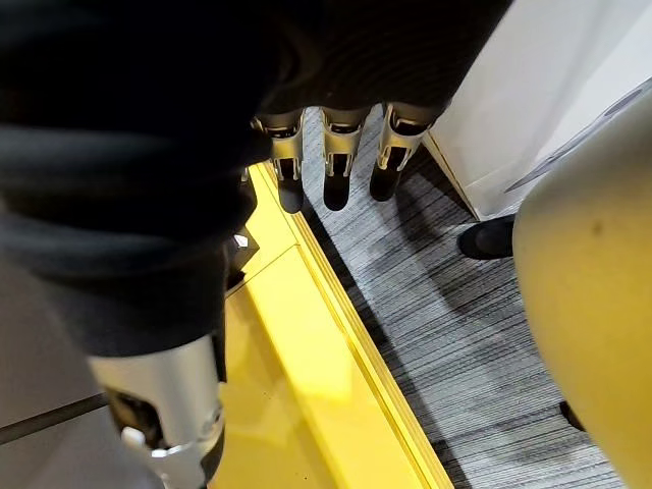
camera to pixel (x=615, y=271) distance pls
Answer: Estimated at 0.111 meters.
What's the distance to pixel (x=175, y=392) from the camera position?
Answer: Estimated at 0.064 meters.
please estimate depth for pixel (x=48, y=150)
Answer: Approximately 0.039 meters.
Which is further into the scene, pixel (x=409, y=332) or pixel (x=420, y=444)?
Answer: Pixel (x=409, y=332) is further away.
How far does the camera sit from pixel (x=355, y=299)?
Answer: It's roughly 0.645 meters from the lens.
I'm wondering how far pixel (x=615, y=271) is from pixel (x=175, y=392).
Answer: Close to 0.147 meters.
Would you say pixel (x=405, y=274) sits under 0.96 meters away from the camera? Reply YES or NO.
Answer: YES.
